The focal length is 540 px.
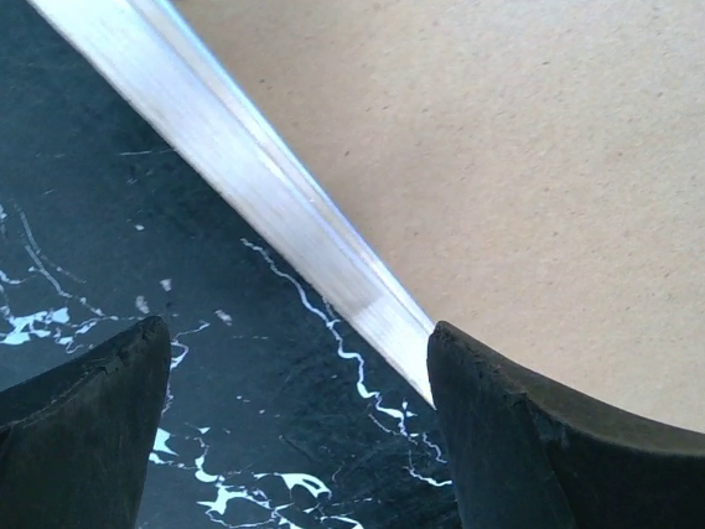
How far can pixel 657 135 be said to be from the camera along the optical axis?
160 millimetres

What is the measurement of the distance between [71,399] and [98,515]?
2.7 centimetres

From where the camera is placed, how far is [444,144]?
0.487 ft

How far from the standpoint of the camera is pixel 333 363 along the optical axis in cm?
20.9

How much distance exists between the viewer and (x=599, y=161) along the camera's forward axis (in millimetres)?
160

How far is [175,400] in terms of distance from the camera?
20.2 cm

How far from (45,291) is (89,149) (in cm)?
5.3

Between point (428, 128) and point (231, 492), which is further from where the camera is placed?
point (231, 492)

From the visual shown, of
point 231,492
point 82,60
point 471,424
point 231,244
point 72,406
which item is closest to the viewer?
point 72,406

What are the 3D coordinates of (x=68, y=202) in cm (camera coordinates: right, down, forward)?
(-8.6, -1.9, 15.5)

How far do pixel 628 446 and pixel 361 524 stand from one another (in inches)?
9.12

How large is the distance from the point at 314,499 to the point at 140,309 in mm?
131

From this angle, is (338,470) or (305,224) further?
(338,470)

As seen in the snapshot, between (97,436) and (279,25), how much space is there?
0.325ft

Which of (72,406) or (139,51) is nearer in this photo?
(72,406)

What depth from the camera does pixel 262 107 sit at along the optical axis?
136 millimetres

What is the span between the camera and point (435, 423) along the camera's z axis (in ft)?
0.787

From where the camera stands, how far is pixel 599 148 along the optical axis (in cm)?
15.8

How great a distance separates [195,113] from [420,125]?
0.059 meters

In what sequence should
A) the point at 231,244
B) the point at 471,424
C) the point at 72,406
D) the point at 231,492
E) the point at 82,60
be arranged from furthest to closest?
the point at 231,492
the point at 231,244
the point at 82,60
the point at 471,424
the point at 72,406

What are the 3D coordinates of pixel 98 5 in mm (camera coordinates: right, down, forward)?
(-62, -63, 125)

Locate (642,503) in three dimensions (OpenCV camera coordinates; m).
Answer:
(0.030, 0.025, 0.058)

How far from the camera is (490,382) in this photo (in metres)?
0.102
